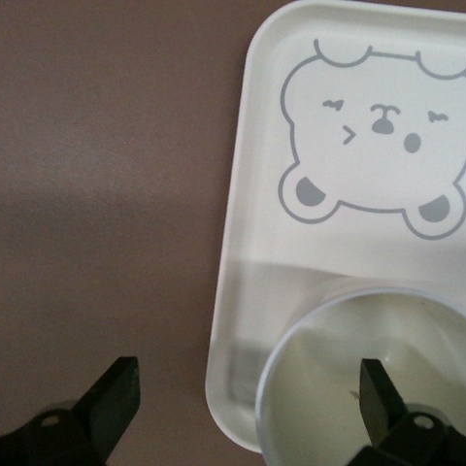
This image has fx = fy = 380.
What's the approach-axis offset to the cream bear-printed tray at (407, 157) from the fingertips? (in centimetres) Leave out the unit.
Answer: 3.2
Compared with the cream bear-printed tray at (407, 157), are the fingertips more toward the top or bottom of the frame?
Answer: bottom
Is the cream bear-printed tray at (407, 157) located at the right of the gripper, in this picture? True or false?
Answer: true
